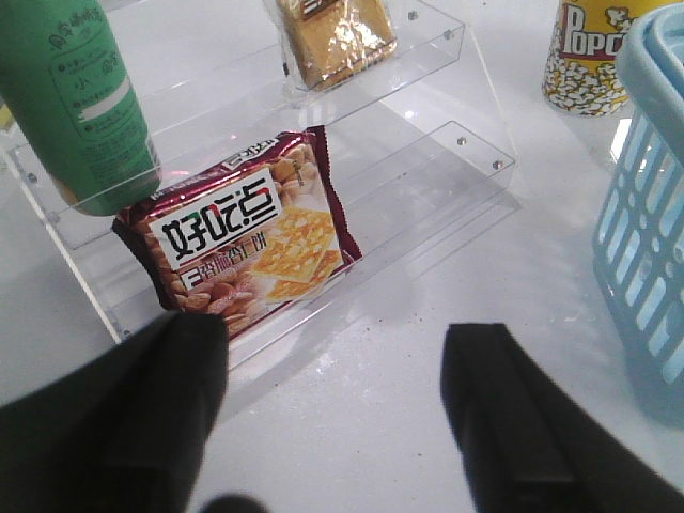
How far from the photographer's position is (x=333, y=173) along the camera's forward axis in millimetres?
510

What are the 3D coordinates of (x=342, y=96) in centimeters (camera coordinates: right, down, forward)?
(0.0, -10.3, 39.6)

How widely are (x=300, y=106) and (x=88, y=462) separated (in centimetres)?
35.0

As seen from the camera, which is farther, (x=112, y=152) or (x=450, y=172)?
(x=450, y=172)

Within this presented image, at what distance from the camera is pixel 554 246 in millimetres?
441

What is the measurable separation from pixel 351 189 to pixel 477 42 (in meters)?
0.31

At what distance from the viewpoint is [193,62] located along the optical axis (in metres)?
0.65

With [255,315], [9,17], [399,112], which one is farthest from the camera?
[399,112]

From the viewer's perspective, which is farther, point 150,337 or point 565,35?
point 565,35

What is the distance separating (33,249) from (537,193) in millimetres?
449

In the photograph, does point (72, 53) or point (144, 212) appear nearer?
point (72, 53)

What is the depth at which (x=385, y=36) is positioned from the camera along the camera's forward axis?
16.16 inches

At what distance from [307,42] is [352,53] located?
0.04 m

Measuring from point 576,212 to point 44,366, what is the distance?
1.461 feet

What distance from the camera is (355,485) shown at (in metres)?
0.32

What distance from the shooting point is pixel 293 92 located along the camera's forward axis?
392mm

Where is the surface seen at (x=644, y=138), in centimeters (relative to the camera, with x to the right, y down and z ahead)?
(18.3, -5.7, 32.0)

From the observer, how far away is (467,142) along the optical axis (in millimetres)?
533

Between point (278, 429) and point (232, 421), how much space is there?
0.03 m

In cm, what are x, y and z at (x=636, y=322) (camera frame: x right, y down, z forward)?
(19.9, 6.1, 35.9)

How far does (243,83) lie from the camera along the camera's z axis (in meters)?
0.61

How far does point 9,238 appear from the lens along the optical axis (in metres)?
0.47

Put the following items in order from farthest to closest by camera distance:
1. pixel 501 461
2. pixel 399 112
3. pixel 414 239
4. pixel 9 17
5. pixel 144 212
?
pixel 399 112 > pixel 414 239 > pixel 144 212 > pixel 9 17 > pixel 501 461
